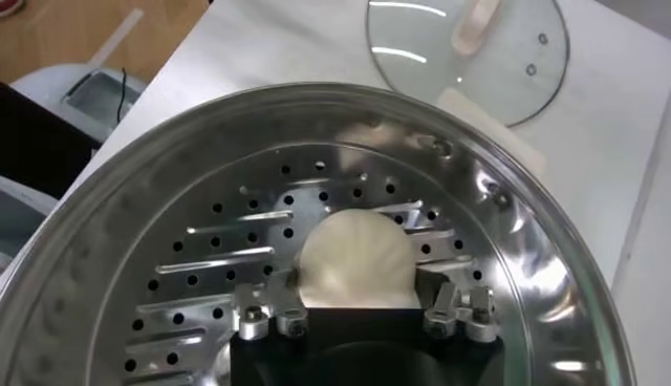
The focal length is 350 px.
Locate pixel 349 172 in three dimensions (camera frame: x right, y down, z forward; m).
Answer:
(0.007, -0.017, 0.248)

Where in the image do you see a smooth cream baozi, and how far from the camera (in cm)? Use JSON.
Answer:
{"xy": [353, 260], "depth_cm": 22.6}

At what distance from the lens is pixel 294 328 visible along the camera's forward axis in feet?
0.472

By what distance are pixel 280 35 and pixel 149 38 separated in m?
1.098

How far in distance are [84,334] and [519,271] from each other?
0.266 m

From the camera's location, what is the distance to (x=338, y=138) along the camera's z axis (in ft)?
0.797

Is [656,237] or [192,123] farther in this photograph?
[656,237]

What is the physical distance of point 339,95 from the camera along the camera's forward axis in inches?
7.47

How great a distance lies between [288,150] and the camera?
0.246 metres

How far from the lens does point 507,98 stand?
45.2 cm

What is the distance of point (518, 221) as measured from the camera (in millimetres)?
206

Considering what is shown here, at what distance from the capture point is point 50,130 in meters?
0.748

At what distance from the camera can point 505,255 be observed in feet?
0.760

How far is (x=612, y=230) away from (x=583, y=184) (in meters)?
0.065

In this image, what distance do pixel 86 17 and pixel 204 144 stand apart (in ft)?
4.950

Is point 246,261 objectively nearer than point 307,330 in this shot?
No

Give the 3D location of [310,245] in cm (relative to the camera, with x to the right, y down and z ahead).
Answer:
(-1.9, 3.3, 23.5)

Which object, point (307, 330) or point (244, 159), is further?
point (244, 159)
